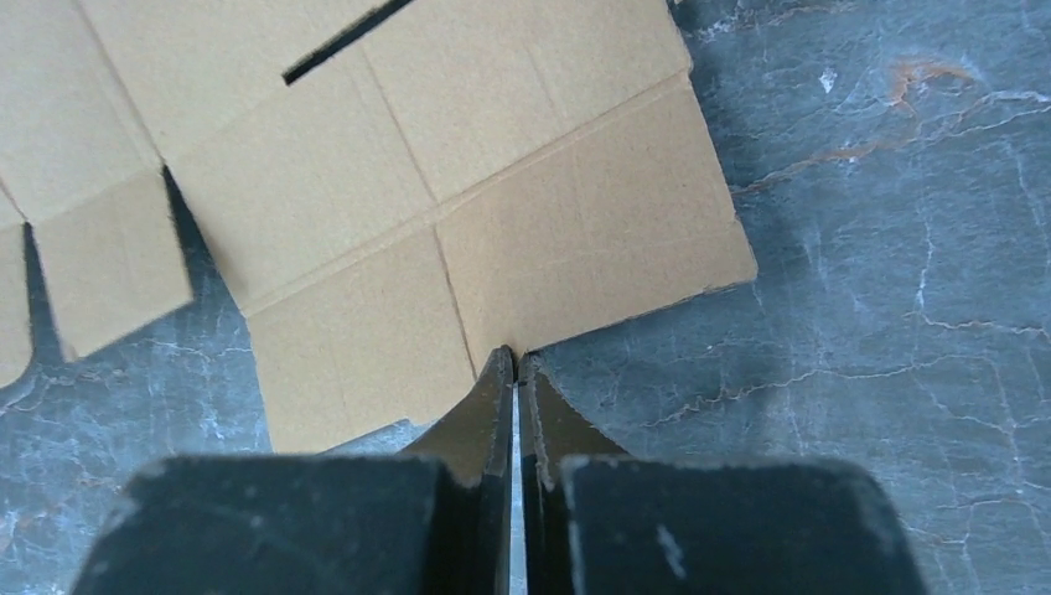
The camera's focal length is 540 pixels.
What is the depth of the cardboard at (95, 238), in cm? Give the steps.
Actual size ≈ 11.4 cm
Edges: (95, 40), (95, 350)
Size in pixels = 350 - 40 = 310 px
Distance = focal length × actual size / size in pixels = 540 × 11.4 / 310 = 19.9 cm
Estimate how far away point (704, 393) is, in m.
0.151
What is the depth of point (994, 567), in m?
0.128
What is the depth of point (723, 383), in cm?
14.9
